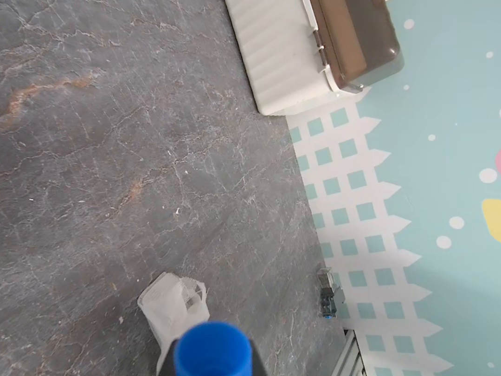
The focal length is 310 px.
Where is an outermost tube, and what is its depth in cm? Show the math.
Pixel: (212, 353)
Endpoints: (176, 373), (251, 373)
Apparent span = 251 - 176 = 75 px
True span: about 1.6 cm
Distance = focal length * true span / apparent span = 310 * 1.6 / 75 = 6.6 cm
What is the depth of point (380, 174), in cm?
58.4
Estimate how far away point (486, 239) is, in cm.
50.2
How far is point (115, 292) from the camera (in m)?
0.246
